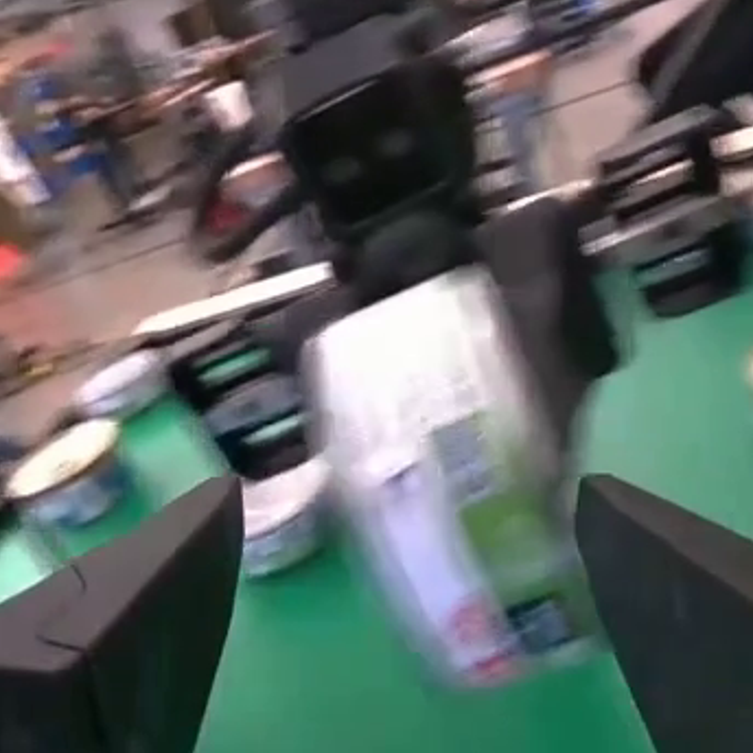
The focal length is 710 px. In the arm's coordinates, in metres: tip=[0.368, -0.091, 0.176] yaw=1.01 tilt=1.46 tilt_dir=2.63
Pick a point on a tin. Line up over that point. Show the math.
Tin: pixel (449, 491)
Spot straight below the gripper: (447, 574)
Offset right in the picture ≈ 0.005 m
Offset up in the picture ≈ 0.007 m
Picture right, in the arm's axes = (cos(yaw), sin(yaw)) = (cos(1.01), sin(1.01)) = (0.532, 0.847)
Picture up, in the arm's axes = (-sin(yaw), cos(yaw)) = (-0.847, 0.532)
Move = offset right × picture right + offset up × picture up = 0.005 × (0.532, 0.847) + 0.007 × (-0.847, 0.532) = (-0.003, 0.008) m
Target = tip + move = (0.368, -0.091) + (-0.003, 0.008) = (0.365, -0.083) m
Length of the move = √((-0.003)² + 0.008²) = 0.009 m
Already lined up (within 0.02 m)? 0.009 < 0.02, so yes
